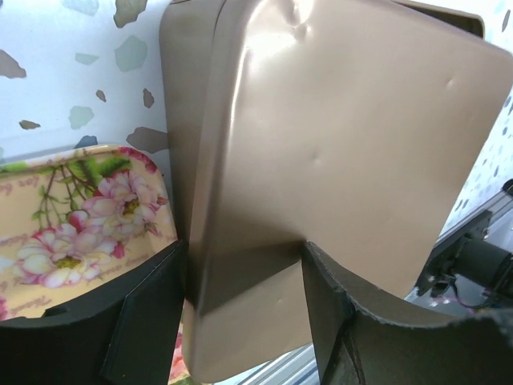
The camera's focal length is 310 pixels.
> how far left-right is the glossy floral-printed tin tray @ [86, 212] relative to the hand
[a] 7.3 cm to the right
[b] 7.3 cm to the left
[b] 7.3 cm to the left
